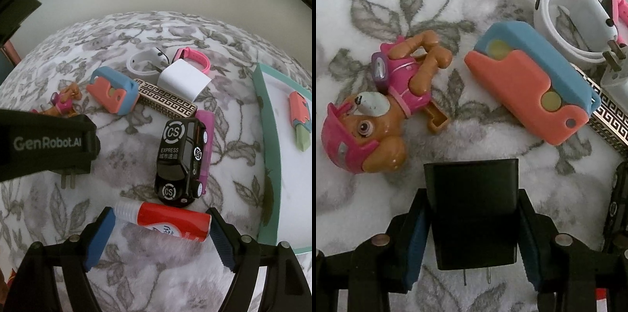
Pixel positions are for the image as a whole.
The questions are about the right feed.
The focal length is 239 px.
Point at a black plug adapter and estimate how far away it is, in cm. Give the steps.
Location: (473, 208)
Opposite edges: (432, 217), (517, 212)
Size in the image = √((517 - 432)² + (217 - 212)²) = 85 px
Physical size ≈ 3.7 cm
Distance from the camera = focal length × physical size / size in the image = 239 × 3.7 / 85 = 10.4 cm
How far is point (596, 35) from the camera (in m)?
0.14
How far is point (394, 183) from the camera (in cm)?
12.3
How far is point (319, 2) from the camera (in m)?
0.14
